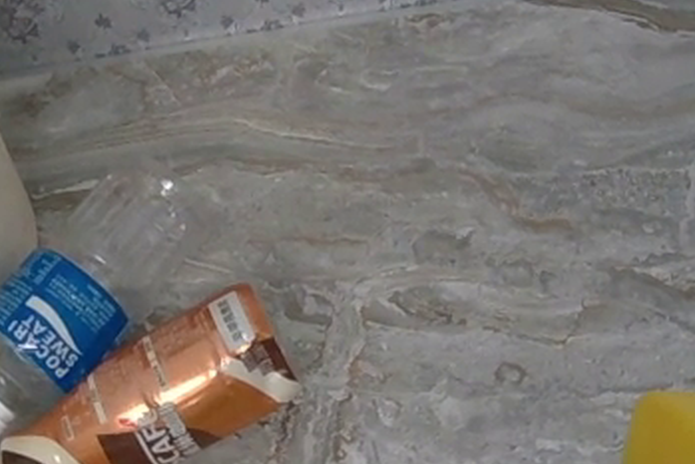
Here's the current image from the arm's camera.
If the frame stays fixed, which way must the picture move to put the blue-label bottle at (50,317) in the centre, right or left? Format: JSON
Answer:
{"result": "right"}
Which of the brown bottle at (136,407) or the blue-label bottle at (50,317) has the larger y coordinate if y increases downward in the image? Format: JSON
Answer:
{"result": "the brown bottle"}
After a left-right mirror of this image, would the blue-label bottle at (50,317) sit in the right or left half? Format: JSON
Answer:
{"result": "right"}
